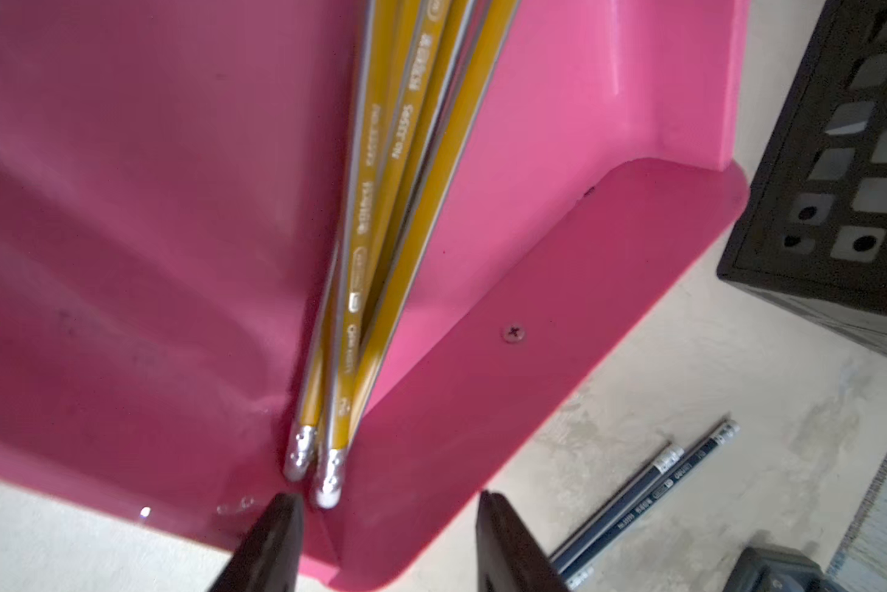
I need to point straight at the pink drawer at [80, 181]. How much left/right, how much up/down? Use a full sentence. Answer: The lateral and vertical move bringing the gripper in line with the pink drawer at [80, 181] is 7.2 cm left and 6.6 cm up.
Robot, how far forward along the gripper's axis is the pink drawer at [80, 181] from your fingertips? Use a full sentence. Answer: Depth-wise, along the approach, the pink drawer at [80, 181] lies in front of the fingers by 3.1 cm.
